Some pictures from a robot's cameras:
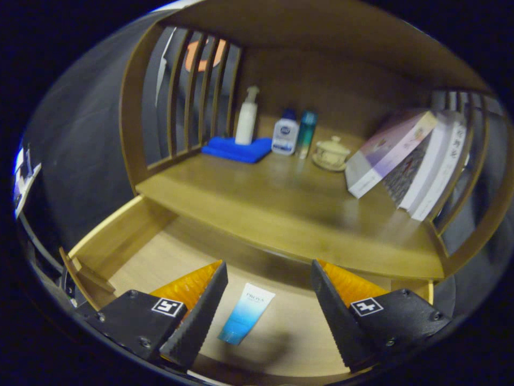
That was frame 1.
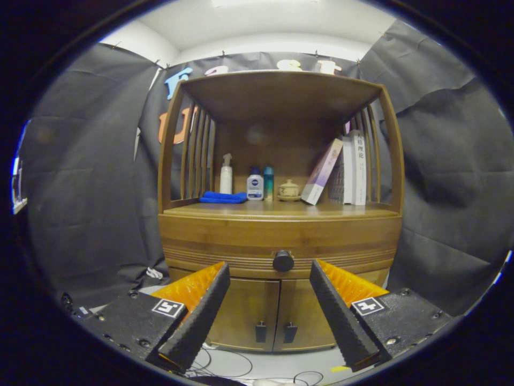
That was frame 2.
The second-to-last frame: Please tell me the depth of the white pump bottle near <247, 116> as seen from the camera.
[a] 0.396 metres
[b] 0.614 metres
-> [a] 0.396 metres
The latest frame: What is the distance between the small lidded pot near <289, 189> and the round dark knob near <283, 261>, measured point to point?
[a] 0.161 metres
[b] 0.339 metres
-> [b] 0.339 metres
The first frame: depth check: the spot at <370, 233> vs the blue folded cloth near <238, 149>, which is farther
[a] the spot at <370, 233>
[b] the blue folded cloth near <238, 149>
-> [b] the blue folded cloth near <238, 149>
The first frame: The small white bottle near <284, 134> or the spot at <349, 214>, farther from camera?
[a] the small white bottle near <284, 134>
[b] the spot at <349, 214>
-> [a] the small white bottle near <284, 134>
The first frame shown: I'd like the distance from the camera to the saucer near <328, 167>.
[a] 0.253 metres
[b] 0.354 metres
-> [b] 0.354 metres
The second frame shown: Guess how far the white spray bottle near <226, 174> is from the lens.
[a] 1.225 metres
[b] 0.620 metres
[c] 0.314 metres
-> [b] 0.620 metres
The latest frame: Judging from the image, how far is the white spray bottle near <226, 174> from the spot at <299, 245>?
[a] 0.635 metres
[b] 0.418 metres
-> [b] 0.418 metres
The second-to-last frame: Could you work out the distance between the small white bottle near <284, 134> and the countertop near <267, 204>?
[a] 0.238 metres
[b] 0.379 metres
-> [a] 0.238 metres
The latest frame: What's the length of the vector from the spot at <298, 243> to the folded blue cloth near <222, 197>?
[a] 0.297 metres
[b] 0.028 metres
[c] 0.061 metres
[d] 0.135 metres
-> [a] 0.297 metres
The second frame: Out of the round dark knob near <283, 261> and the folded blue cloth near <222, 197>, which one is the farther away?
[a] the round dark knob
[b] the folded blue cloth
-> [b] the folded blue cloth
